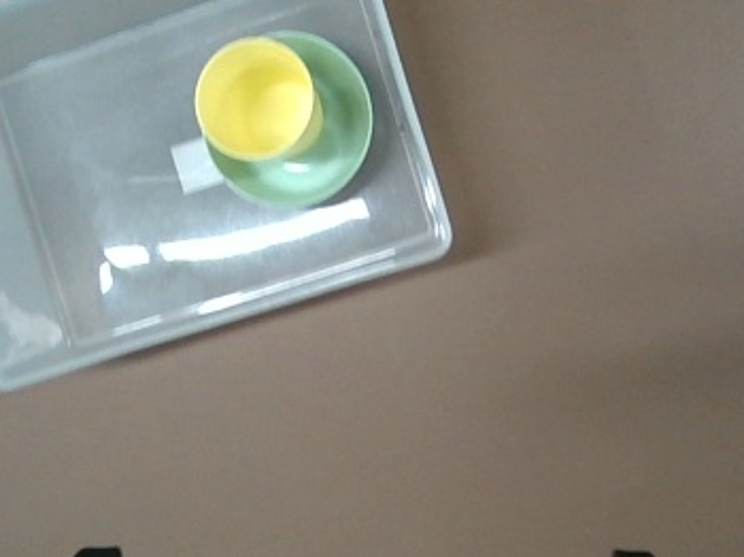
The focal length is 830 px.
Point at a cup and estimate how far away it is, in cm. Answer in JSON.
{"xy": [258, 109], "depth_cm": 51.0}
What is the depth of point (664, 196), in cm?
59.5
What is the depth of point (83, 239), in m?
0.626
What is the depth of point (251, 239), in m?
0.618
